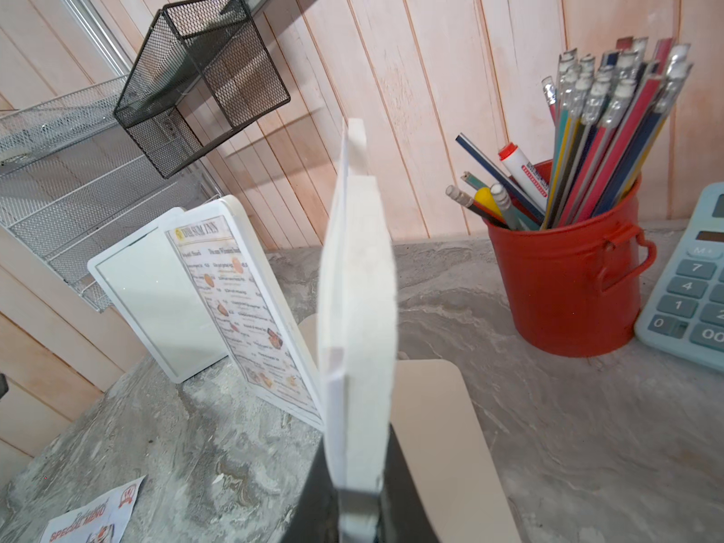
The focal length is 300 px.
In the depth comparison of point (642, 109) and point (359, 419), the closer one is point (359, 419).
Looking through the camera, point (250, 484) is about 0.296 m away.
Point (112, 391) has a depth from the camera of 0.606 m.
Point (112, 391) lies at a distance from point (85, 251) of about 0.262 m.
